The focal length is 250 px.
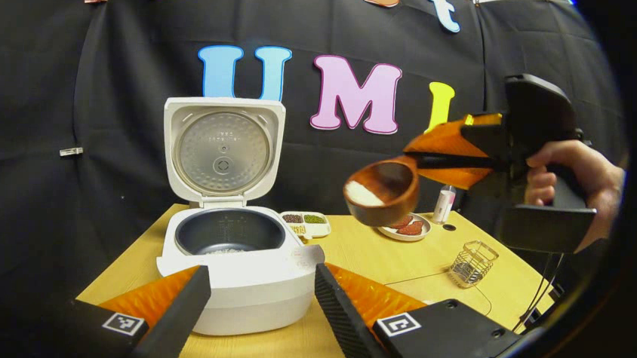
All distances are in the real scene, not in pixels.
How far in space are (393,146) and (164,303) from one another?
93.0 cm

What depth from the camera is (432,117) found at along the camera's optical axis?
896 millimetres

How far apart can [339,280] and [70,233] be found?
3.377ft

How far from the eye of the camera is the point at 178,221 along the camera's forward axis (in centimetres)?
40.6

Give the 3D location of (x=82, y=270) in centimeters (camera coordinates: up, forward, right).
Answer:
(-48.3, 56.5, -92.1)

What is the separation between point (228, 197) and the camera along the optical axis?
49.8cm

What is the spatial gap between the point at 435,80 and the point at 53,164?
1.515 meters

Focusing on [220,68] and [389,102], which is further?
[389,102]

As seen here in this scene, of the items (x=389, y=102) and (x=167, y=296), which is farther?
(x=389, y=102)

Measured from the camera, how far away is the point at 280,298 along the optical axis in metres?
0.282

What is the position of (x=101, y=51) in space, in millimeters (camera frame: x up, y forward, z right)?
(542, 494, -774)

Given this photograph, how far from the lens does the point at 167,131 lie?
368 millimetres

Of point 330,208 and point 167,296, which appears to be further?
point 330,208

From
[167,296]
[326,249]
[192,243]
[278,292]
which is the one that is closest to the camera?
[167,296]

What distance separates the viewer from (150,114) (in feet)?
2.155

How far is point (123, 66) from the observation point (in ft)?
1.841

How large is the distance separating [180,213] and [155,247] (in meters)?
0.166

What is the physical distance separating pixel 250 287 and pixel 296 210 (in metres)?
0.668

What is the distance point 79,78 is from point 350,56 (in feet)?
3.407

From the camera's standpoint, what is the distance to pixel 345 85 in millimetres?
815

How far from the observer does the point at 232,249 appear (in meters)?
0.497

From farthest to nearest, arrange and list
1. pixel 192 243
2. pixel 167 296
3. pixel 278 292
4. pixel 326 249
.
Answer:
pixel 326 249, pixel 192 243, pixel 278 292, pixel 167 296

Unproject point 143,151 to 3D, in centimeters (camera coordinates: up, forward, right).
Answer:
(10.5, 68.6, -61.4)
